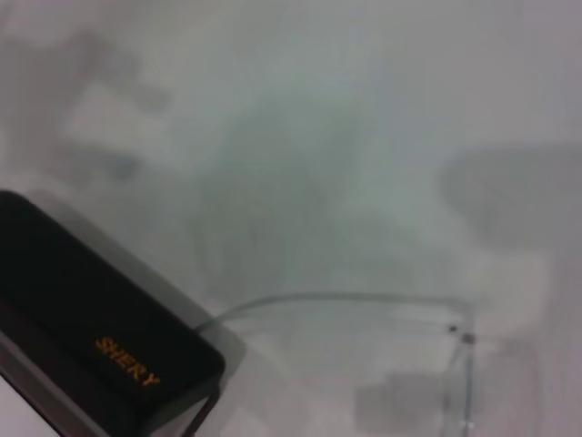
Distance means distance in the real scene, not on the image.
<question>How far is point x=86, y=63 located from point x=196, y=30?</question>
<answer>7.3 centimeters</answer>
<question>How far is point x=266, y=114 from me, looking through this camera?</question>
<answer>31.9 centimeters</answer>
<question>How far away from the viewer does point x=86, y=63 sit?</question>
<answer>35.2 centimeters</answer>
<question>Tell me how far into the scene point x=113, y=107 sits, measured from the camera.</question>
<answer>33.7 centimeters</answer>
<question>Point x=196, y=30 is how far from the camera?</question>
<answer>34.6 centimeters</answer>
<question>What distance is point x=364, y=282 from the camera at?</question>
<answer>27.8 centimeters</answer>
<question>What distance separates point x=364, y=282 from point x=113, y=107?</question>
<answer>18.6 centimeters</answer>
